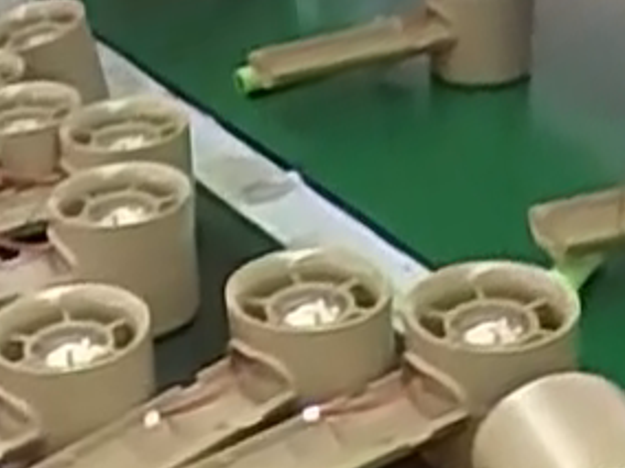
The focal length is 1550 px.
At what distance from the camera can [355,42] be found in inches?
32.43

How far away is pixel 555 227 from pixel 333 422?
0.565 ft

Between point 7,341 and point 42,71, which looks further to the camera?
point 42,71

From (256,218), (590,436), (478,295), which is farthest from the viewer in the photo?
(256,218)

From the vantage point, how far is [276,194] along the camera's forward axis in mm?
736

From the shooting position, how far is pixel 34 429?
509 mm

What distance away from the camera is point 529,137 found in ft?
3.048

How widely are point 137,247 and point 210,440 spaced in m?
0.119

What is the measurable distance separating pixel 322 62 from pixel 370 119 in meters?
0.069

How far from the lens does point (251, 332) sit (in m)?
0.532

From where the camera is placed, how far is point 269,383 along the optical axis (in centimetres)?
52.3

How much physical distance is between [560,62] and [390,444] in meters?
0.446

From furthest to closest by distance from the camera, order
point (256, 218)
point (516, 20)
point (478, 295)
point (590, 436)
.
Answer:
1. point (516, 20)
2. point (256, 218)
3. point (478, 295)
4. point (590, 436)

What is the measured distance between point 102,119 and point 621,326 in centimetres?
24.7

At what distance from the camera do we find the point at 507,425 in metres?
0.487

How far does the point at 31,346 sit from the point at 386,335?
12.1cm

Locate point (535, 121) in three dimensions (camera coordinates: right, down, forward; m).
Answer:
(0.130, -0.066, 0.922)

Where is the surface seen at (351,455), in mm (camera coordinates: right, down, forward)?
(12, 72, 506)

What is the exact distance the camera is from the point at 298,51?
81.5cm

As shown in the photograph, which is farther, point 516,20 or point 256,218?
point 516,20

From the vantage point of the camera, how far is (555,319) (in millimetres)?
529

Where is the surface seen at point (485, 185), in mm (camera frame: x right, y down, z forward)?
(103, -29, 945)
